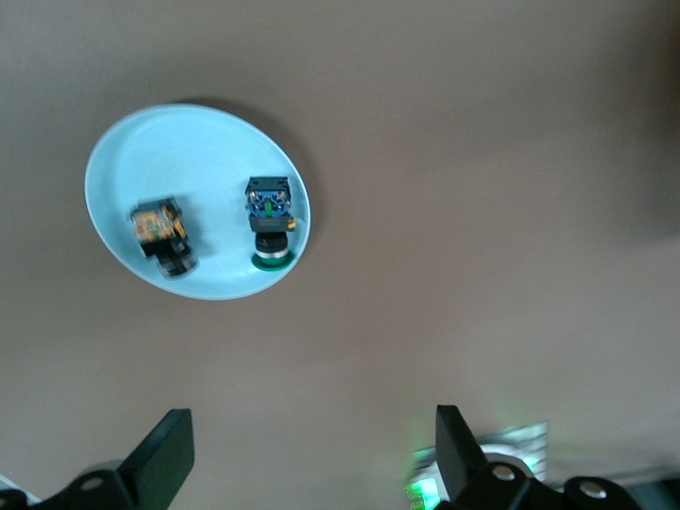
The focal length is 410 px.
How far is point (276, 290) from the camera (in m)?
0.427
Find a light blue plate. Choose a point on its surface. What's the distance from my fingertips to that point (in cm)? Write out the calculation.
Where the fingertips would meet: pixel (317, 415), depth ≈ 16.4 cm
Light blue plate: pixel (197, 154), depth ≈ 33.8 cm
Ahead = object depth - fingertip depth = 33.8 - 16.4 = 17.4 cm
Right of the fingertips ≈ -11.0 cm
Down from the fingertips ≈ -14.9 cm
Total distance = √(ahead² + right² + down²) = √(17.4² + (-11.0)² + (-14.9)²) = 25.4 cm
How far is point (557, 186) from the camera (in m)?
0.377
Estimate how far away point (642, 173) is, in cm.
37.5
